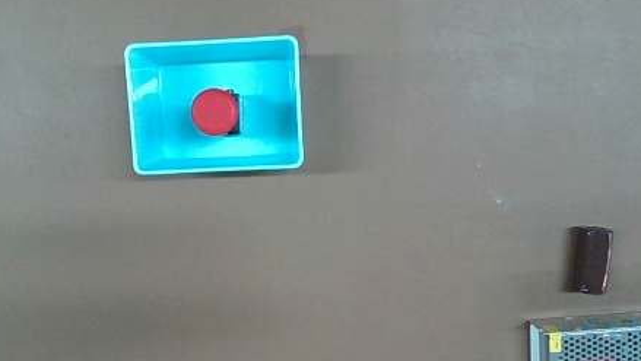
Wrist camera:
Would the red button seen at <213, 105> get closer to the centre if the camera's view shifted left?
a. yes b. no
a. yes
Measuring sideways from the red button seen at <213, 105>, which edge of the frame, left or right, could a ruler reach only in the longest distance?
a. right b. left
a. right
